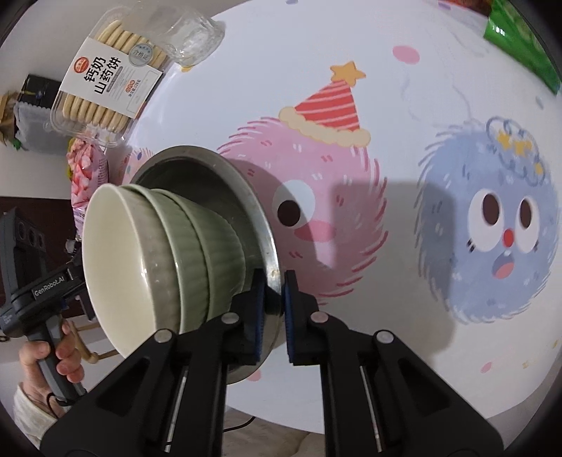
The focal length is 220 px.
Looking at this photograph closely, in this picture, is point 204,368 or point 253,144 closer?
point 204,368

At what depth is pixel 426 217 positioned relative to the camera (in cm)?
12.0

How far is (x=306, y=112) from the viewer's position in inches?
6.16

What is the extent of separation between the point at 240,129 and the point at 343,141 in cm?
9.2

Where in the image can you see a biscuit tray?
(105, 84)

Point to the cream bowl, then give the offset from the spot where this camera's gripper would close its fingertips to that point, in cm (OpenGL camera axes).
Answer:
[116,260], offset (-12.2, 0.6, -0.5)

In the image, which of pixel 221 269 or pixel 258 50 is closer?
pixel 221 269

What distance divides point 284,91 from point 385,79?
8.8 cm

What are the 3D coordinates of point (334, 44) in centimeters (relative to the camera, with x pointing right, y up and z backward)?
(5.8, 16.2, -14.4)

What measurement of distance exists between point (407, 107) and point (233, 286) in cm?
18.1

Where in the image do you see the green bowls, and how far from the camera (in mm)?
[207,246], 116 mm

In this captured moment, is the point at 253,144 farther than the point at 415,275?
Yes

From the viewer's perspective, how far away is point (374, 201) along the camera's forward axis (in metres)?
0.137

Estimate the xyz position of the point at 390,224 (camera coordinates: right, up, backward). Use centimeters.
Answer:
(8.1, -0.2, -13.2)

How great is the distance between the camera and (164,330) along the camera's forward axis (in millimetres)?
67

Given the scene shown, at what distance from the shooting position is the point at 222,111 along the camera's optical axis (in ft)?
0.627

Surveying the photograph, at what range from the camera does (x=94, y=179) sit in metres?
0.223

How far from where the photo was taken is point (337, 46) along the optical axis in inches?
5.62

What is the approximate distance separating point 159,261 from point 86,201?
266mm

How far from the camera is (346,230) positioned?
0.145m
